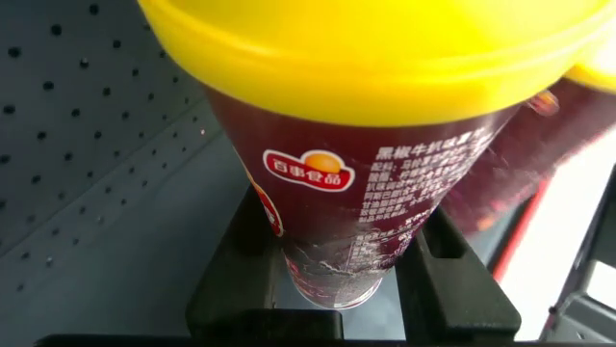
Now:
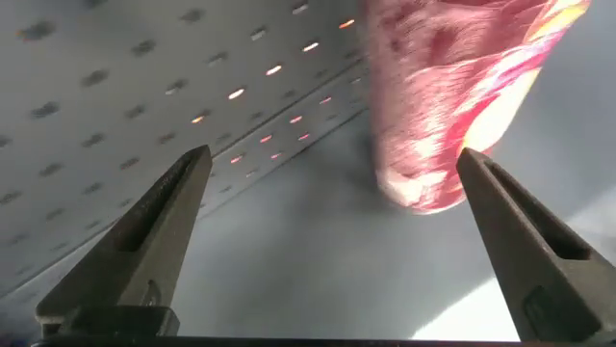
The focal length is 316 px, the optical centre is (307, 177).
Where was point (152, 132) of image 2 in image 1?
[18, 177]
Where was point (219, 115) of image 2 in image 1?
[81, 157]
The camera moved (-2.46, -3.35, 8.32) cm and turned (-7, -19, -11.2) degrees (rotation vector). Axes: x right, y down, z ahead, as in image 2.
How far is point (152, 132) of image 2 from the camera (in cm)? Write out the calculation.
Match in image 1: (18, 177)
Lens distortion: small
Without the rotation = (18, 177) rotated by (7, 19, 11.2) degrees = (174, 105)
Disparity in y = 105 - 132 = -27 px
Pixels from centre = 105 - 177 = -72 px
Depth = (focal length * move down - pixels from centre * move ahead) / disparity = (316 * (-3.35) - (-72) * 8.32) / (-27) = (-1058.6 - (-599.04)) / (-27) = -459.56 / (-27) = 17.0 cm
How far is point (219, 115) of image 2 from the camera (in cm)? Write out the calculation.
Match in image 1: (81, 157)
Lens distortion: small
Without the rotation = (81, 157) rotated by (7, 19, 11.2) degrees = (220, 95)
Disparity in y = 95 - 115 = -20 px
Pixels from centre = 95 - 177 = -82 px
Depth = (focal length * move down - pixels from centre * move ahead) / disparity = (316 * (-3.35) - (-82) * 8.32) / (-20) = (-1058.6 - (-682.24)) / (-20) = -376.36 / (-20) = 18.8 cm
